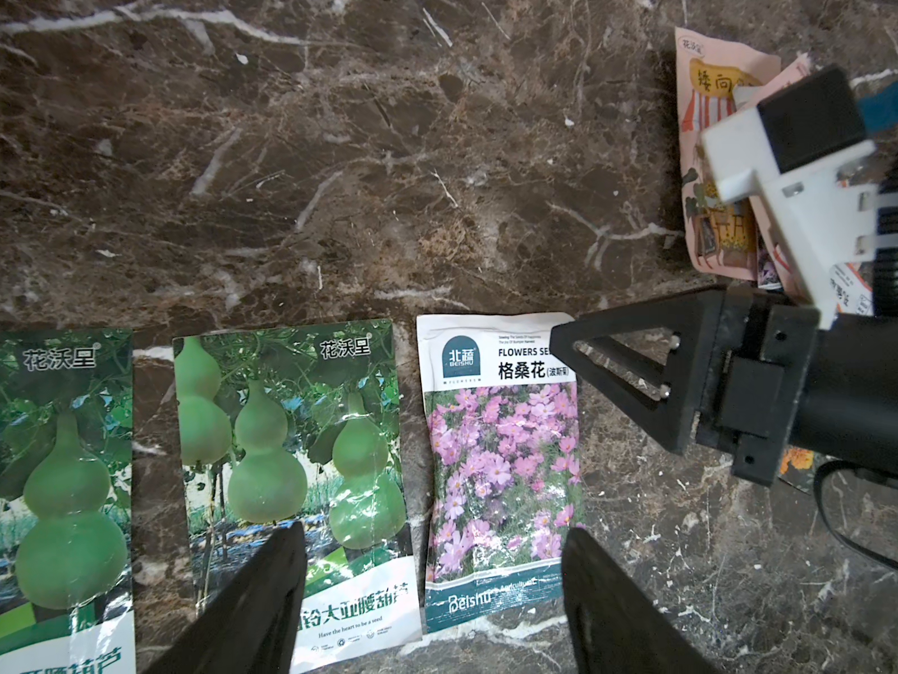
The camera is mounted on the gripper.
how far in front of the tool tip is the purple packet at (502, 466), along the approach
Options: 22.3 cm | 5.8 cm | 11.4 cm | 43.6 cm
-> 11.4 cm
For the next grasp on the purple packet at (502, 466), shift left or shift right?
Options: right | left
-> right
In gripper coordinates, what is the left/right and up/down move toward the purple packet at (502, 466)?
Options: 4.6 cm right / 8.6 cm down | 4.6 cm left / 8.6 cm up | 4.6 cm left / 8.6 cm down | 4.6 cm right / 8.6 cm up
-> 4.6 cm right / 8.6 cm down
